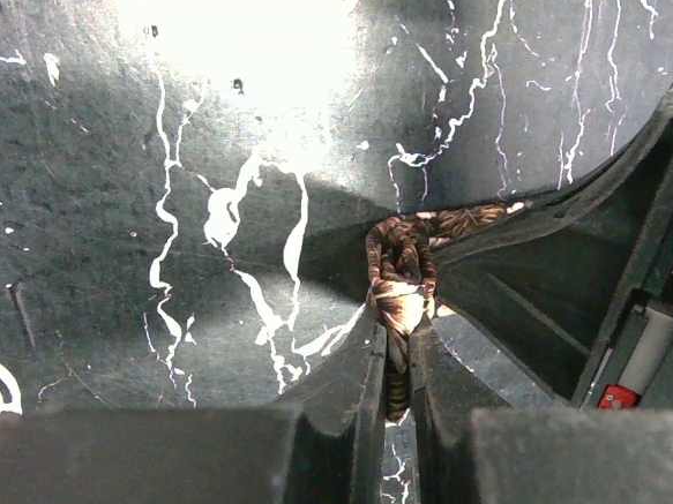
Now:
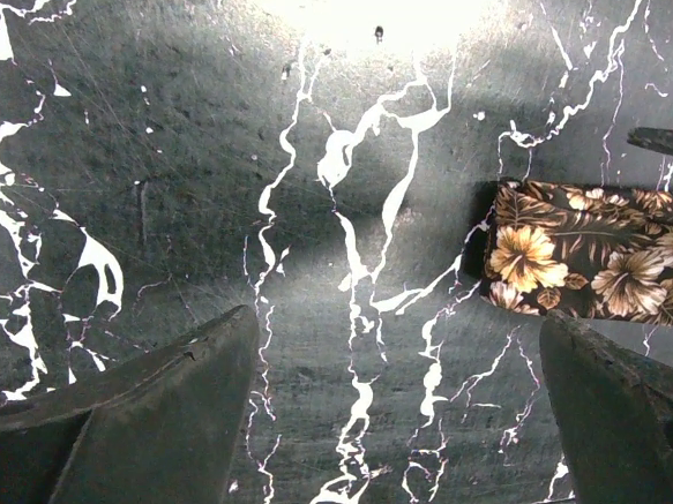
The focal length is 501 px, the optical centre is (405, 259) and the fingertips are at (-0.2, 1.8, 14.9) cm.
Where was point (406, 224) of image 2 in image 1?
[312, 266]
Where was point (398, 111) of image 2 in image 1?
[277, 158]
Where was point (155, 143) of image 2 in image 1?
[19, 242]
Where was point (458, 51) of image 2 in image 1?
[327, 86]
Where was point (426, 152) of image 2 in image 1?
[316, 192]
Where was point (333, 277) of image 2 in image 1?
[247, 334]
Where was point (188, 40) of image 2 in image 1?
[29, 131]
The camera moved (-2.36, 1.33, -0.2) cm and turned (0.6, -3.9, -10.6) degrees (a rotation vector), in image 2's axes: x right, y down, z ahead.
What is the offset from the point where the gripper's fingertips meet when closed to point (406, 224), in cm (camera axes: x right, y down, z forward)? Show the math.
Match in image 1: (312, 266)
Lens distortion: small
Corrected for the turn = (312, 266) rotated by (-0.6, 3.9, 10.6) degrees = (347, 257)
Parallax in x = 347 - 406 = -59 px
Pixels from centre = 347 - 405 = -58 px
Depth = (focal length * move right - pixels from centre * move ahead) / parallax = (501 * (-2.36) - (-58) * (-0.2)) / (-59) = (-1182.36 - 11.6) / (-59) = -1193.96 / (-59) = 20.2 cm
Right of the camera = (x - centre x) * depth / focal length = (406 - 405) * 20.2 / 501 = 0.0 cm
Down from the camera = (y - centre y) * depth / focal length = (224 - 259) * 20.2 / 501 = -1.4 cm
Offset = (right, down, depth) - fingertips = (0.0, -1.4, 20.2) - (-0.2, 1.8, 14.9) = (0.2, -3.2, 5.3) cm
If I closed now, would that point be between the fingertips? no
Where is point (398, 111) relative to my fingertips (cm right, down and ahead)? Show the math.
Match in image 1: (277, 158)
Lens distortion: small
Corrected for the turn = (277, 158) rotated by (-0.6, 3.9, 10.6) degrees = (333, 146)
Parallax in x = 333 - 398 = -65 px
Pixels from centre = 333 - 405 = -72 px
Depth = (focal length * move right - pixels from centre * move ahead) / parallax = (501 * (-2.36) - (-72) * (-0.2)) / (-65) = (-1182.36 - 14.4) / (-65) = -1196.76 / (-65) = 18.4 cm
Right of the camera = (x - centre x) * depth / focal length = (398 - 405) * 18.4 / 501 = -0.3 cm
Down from the camera = (y - centre y) * depth / focal length = (111 - 259) * 18.4 / 501 = -5.4 cm
Offset = (right, down, depth) - fingertips = (-0.3, -5.4, 18.4) - (-0.2, 1.8, 14.9) = (-0.1, -7.2, 3.5) cm
If I closed now, would that point be between the fingertips? no
